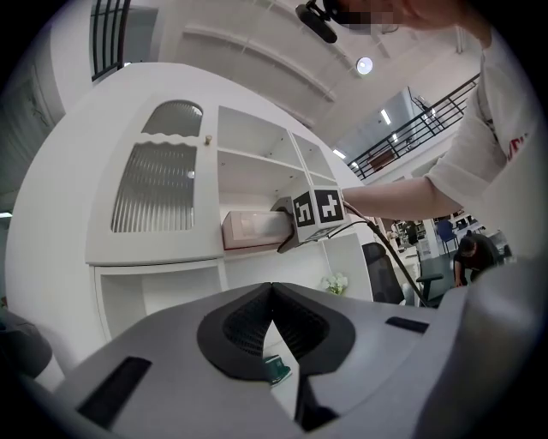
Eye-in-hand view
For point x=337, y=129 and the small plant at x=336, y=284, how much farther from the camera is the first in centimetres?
346.4 cm.
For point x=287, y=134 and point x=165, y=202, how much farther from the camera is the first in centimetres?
39.5 cm.
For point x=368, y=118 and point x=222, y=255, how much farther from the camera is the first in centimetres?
339.9 cm.
